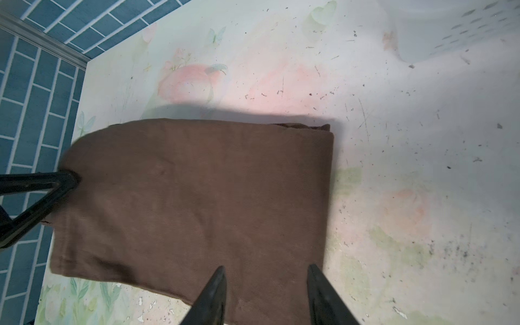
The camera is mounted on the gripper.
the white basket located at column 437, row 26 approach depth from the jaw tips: 17.3 centimeters
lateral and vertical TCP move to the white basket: 18.5 centimeters right and 12.8 centimeters up
